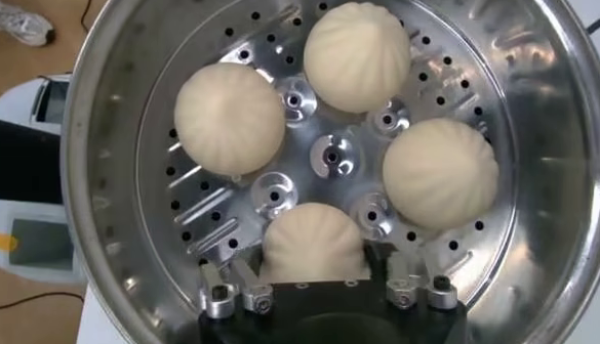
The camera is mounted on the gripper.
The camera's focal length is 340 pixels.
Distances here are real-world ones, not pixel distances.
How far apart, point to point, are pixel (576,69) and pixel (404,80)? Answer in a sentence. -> Pixel (576,69) and pixel (404,80) are 9.4 cm apart.
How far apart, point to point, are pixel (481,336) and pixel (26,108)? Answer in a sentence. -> Pixel (481,336) and pixel (26,108) are 113.3 cm apart.
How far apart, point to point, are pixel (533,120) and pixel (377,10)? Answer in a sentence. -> Pixel (533,120) and pixel (377,10) are 12.2 cm apart.
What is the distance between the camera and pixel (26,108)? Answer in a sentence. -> In this image, the depth of pixel (26,108) is roughly 89.9 cm.
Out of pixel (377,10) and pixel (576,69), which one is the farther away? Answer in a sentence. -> Between pixel (576,69) and pixel (377,10), the one that lies farther from the camera is pixel (377,10).
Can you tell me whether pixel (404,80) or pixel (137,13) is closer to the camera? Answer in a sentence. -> Out of pixel (404,80) and pixel (137,13), closest to the camera is pixel (137,13).
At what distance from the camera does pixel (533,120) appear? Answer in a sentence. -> The distance between the camera and pixel (533,120) comes out to 21.4 cm.
